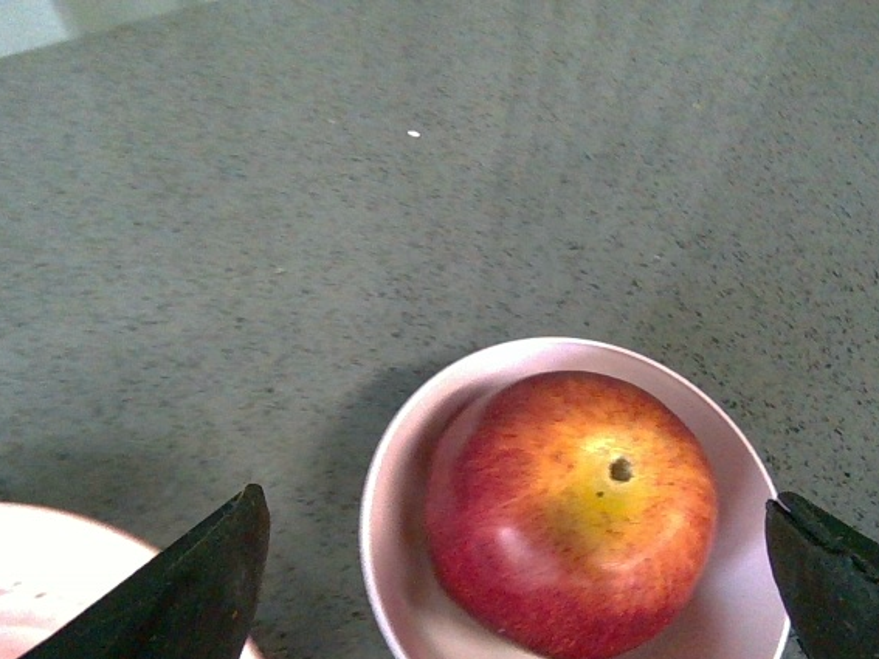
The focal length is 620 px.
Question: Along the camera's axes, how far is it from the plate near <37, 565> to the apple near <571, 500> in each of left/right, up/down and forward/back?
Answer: Right 15.2 cm, up 2.6 cm, back 3.5 cm.

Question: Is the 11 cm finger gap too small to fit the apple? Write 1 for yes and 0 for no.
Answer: 0

